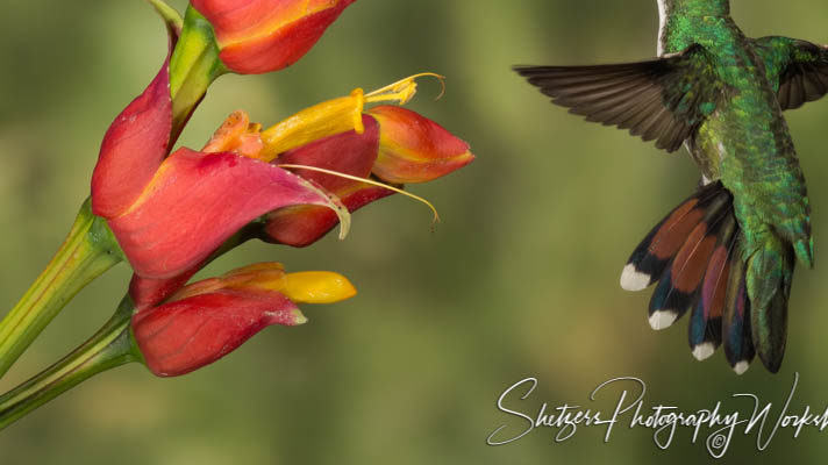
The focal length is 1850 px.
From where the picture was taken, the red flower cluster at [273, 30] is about 12.8 in away.
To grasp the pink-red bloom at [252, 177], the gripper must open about 1.4 in.
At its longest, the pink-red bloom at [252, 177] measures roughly 2.5 in.
